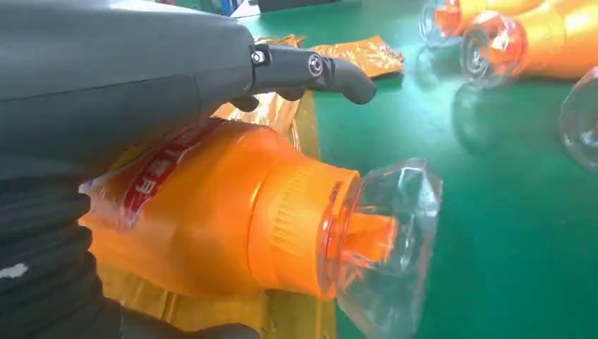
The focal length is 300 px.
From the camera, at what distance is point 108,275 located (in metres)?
0.171

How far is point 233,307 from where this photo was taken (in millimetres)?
147

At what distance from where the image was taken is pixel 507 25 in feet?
0.811

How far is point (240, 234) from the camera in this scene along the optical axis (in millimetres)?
101

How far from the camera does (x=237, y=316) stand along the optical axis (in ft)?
0.471

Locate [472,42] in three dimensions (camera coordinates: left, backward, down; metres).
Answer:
(-0.154, -0.271, -0.116)

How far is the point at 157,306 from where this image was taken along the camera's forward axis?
0.499 ft

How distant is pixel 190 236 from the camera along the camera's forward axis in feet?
0.338

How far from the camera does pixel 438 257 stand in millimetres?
155

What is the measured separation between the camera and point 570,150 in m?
0.197

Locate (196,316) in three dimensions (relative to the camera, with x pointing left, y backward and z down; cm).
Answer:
(5.2, -14.6, 7.1)
